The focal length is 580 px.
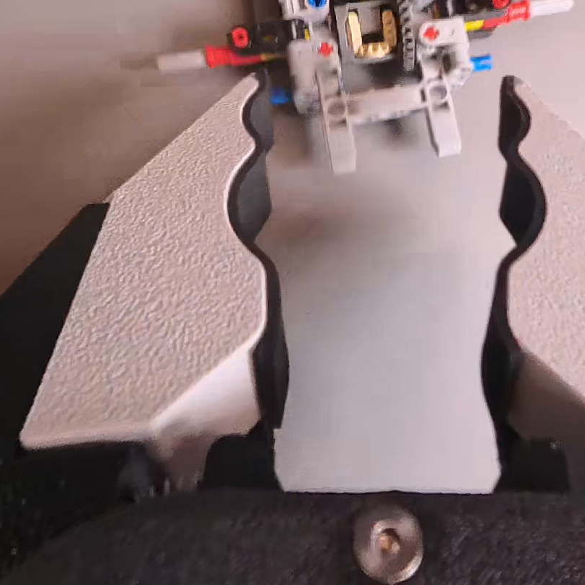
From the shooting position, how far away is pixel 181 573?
0.06 metres

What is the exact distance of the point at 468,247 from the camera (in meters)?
0.19

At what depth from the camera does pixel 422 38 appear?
0.498 feet

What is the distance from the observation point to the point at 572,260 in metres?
0.08

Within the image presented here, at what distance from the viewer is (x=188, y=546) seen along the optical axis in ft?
0.19

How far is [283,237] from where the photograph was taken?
0.19m
